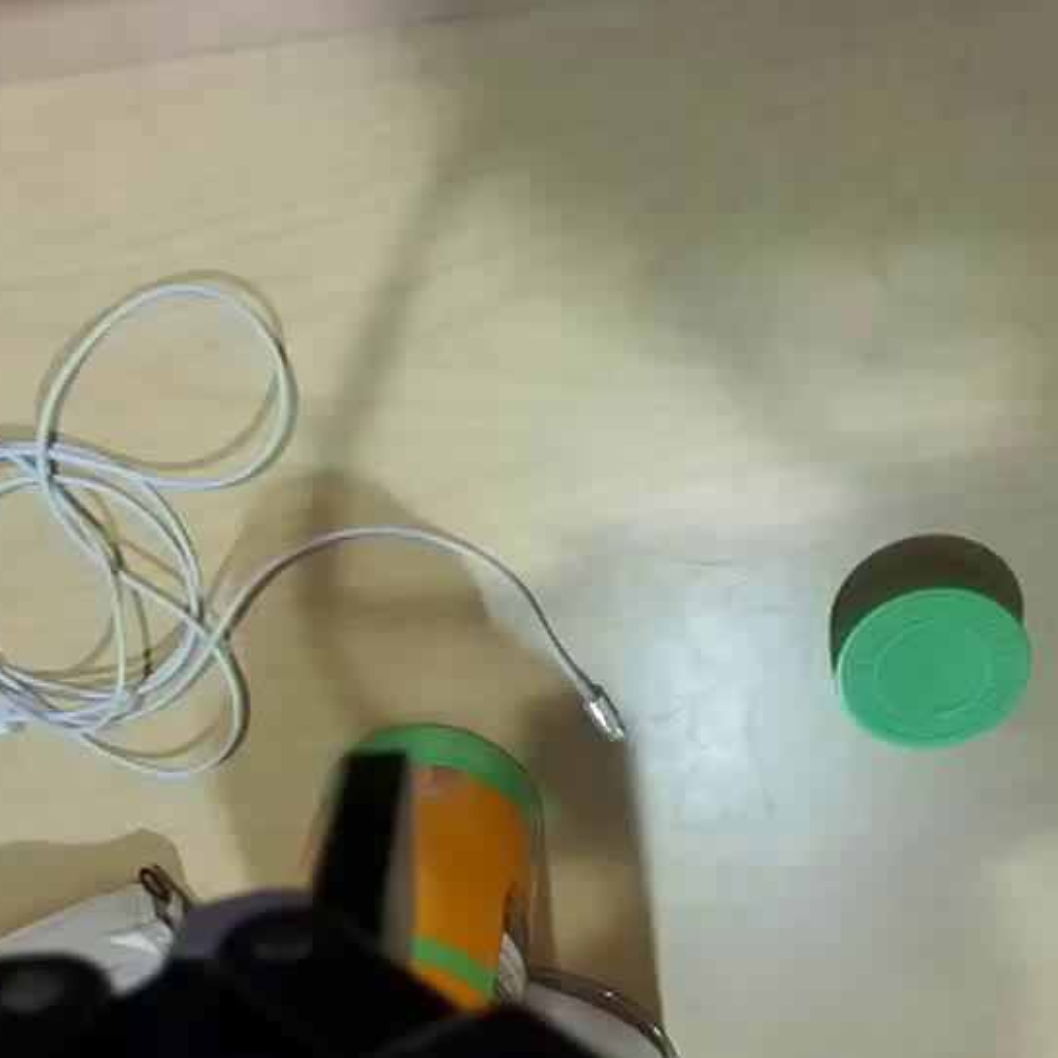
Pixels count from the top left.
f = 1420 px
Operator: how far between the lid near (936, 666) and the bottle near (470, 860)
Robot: 0.182 metres
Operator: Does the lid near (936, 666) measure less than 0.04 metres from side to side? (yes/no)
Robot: no
